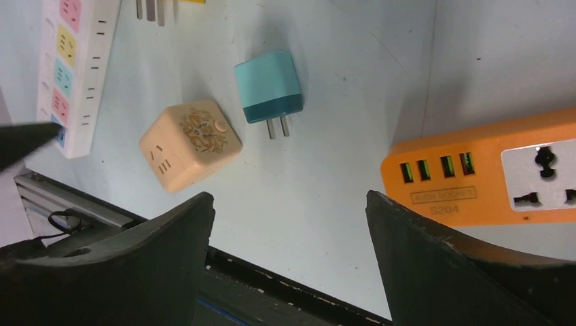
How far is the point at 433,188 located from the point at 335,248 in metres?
0.112

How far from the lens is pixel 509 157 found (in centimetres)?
14.2

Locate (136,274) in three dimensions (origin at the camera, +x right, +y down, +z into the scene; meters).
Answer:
(-0.040, 0.028, 0.075)

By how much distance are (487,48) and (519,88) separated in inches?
1.09

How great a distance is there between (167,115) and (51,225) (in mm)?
517

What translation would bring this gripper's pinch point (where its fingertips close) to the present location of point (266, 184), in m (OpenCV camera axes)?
(-0.021, 0.001, 0.117)

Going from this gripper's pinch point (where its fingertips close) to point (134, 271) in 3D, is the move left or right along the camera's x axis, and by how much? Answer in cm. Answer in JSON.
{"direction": "left", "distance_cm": 3.9}

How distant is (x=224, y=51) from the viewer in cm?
24.7

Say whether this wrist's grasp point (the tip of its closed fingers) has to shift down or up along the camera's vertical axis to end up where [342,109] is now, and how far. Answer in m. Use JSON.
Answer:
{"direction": "up", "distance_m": 0.057}

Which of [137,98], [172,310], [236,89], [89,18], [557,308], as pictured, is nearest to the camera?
[557,308]

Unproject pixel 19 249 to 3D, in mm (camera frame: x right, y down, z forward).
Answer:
(-344, 108, 367)

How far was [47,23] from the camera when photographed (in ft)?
1.029

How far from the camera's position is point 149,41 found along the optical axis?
0.945 feet

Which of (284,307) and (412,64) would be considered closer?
(412,64)

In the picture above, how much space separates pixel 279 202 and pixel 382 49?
5.95 inches

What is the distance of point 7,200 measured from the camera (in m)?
0.598

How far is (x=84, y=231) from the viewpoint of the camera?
1.485 ft

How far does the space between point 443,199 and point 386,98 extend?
0.073 meters

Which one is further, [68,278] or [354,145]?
[354,145]

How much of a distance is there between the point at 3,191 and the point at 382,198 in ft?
2.552

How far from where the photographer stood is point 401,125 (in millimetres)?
193

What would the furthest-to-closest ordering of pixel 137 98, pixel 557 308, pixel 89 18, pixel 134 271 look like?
pixel 137 98
pixel 89 18
pixel 134 271
pixel 557 308

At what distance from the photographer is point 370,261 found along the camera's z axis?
0.236m

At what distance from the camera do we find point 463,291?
0.219 ft

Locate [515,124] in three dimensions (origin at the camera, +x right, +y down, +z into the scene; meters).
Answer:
(0.118, -0.021, 0.152)

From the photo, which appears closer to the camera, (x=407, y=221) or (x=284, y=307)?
(x=407, y=221)

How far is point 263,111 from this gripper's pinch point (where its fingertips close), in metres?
0.086
